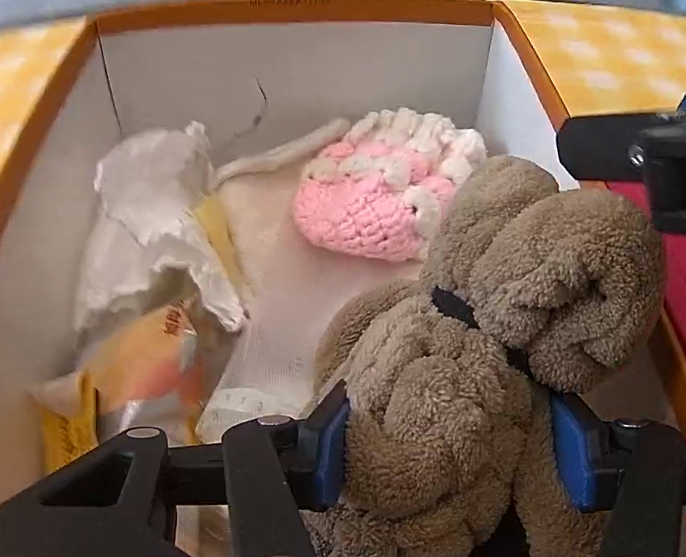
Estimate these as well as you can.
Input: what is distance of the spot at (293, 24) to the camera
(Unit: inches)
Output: 11.4 inches.
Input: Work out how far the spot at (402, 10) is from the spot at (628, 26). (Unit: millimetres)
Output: 339 millimetres.
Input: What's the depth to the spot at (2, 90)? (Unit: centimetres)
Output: 41.8 centimetres.
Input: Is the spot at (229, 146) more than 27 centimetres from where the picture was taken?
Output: Yep.
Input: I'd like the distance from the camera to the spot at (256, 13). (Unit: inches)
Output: 11.1 inches.
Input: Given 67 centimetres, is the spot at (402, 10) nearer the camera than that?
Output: Yep.
